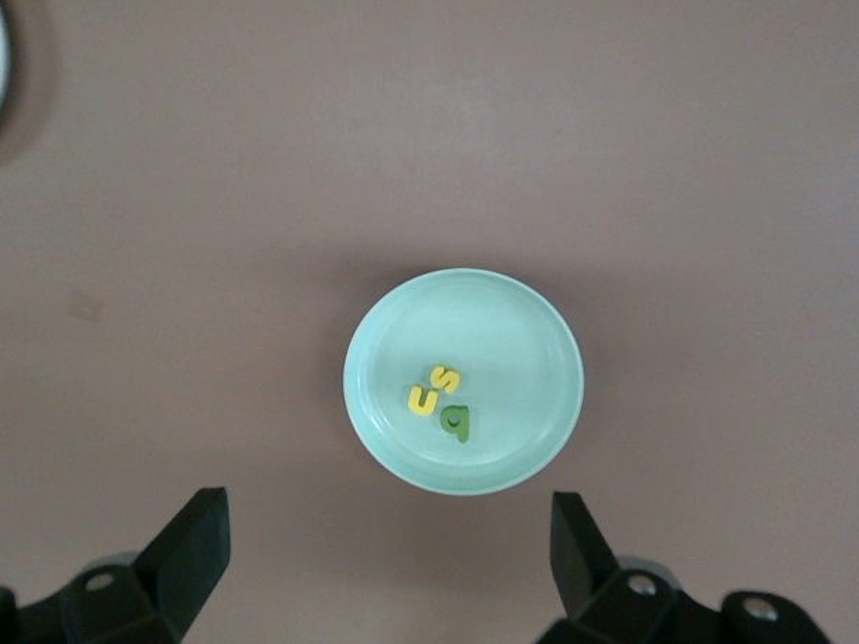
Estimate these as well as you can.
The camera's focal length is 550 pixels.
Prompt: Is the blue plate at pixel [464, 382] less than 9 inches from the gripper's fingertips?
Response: No.

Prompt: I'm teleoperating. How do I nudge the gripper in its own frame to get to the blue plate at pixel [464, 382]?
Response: Right by 1.6 inches, down by 1.6 inches, forward by 12.0 inches.

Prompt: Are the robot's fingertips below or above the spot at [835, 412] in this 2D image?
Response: Below.

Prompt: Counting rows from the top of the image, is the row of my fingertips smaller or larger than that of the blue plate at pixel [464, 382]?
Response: Larger.

